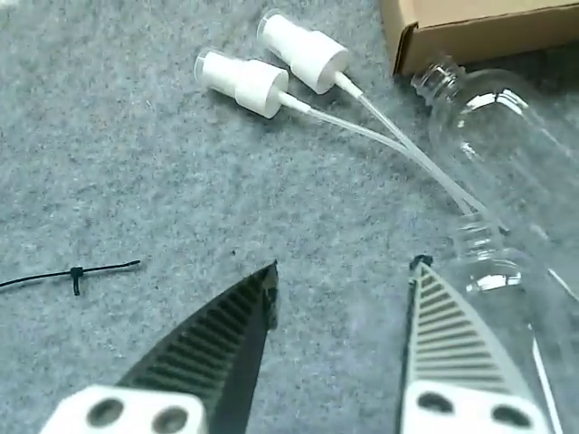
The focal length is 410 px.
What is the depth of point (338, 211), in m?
0.191
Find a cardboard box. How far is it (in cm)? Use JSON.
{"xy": [471, 31], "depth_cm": 15.6}
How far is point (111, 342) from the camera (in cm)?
20.4
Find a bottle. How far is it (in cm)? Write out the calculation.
Location: (505, 146)
Opposite edges: (481, 201), (566, 124)
Span in the image = √((566 - 481)² + (201 - 124)²) = 115 px
Physical span ≈ 4.9 cm
Distance = focal length · physical span / span in the image = 410 · 4.9 / 115 = 17.5 cm
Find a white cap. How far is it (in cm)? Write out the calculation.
Location: (256, 83)
Opposite edges: (232, 97), (247, 60)
Span in the image = √((247 - 232)² + (97 - 60)²) = 40 px
Physical span ≈ 1.8 cm
Distance = focal length · physical span / span in the image = 410 · 1.8 / 40 = 18.4 cm
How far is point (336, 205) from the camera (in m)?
0.191
